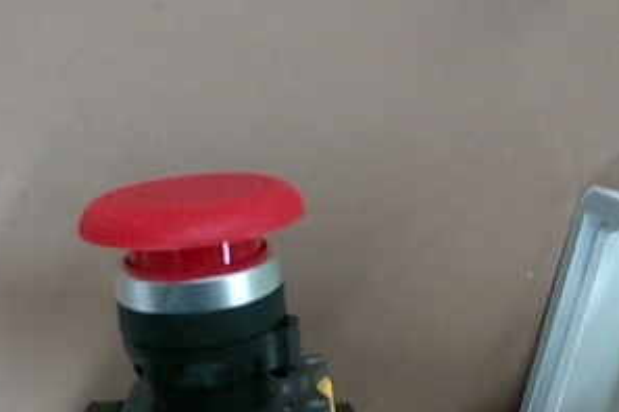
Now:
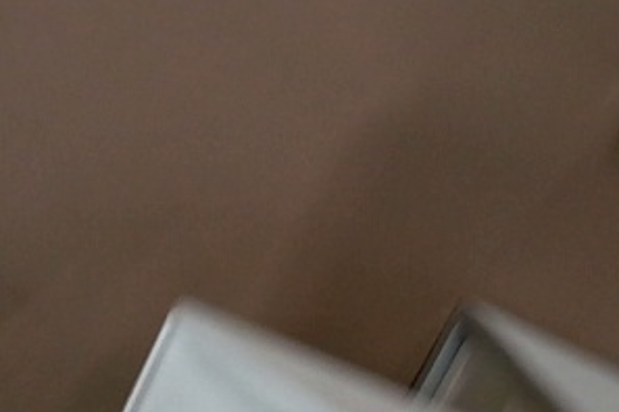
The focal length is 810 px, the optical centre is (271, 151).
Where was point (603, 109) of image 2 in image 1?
out of view
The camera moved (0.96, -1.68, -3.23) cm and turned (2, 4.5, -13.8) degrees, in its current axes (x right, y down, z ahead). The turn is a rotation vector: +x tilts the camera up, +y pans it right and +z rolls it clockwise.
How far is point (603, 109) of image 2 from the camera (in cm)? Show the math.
In image 1: out of view, so can't triangulate
Estimated depth: about 41.1 cm
